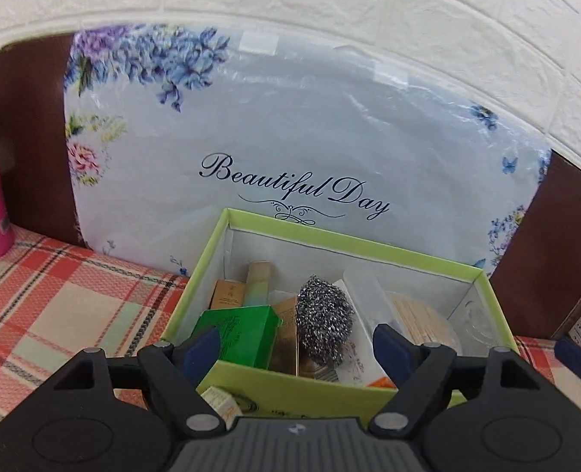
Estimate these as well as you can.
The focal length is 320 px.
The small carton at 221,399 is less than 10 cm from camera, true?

nope

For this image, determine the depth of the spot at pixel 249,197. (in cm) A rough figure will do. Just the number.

29

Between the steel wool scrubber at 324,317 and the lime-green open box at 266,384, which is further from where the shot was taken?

steel wool scrubber

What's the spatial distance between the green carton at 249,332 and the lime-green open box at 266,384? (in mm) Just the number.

48

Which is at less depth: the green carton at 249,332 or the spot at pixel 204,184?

green carton at 249,332

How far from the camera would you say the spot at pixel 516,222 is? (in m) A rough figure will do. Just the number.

0.27

